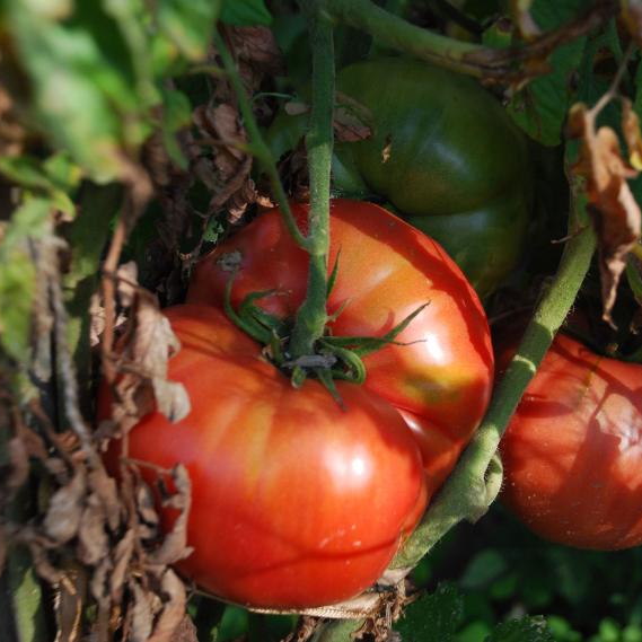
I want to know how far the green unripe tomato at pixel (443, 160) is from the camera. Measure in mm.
Roughly 536 mm.
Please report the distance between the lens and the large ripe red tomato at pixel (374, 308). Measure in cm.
Roughly 48.2 cm from the viewpoint.
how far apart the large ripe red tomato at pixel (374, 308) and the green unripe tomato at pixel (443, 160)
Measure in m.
0.077 m
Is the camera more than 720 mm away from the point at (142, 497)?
no
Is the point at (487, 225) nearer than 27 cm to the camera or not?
no
